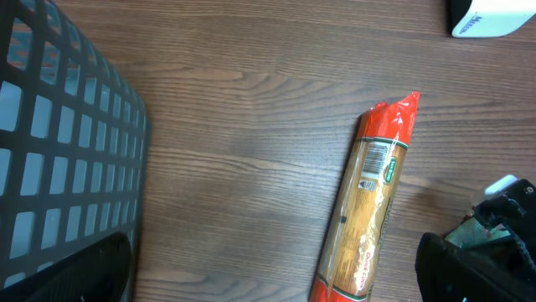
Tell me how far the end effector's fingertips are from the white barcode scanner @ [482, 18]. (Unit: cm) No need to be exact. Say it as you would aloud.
forty-four centimetres

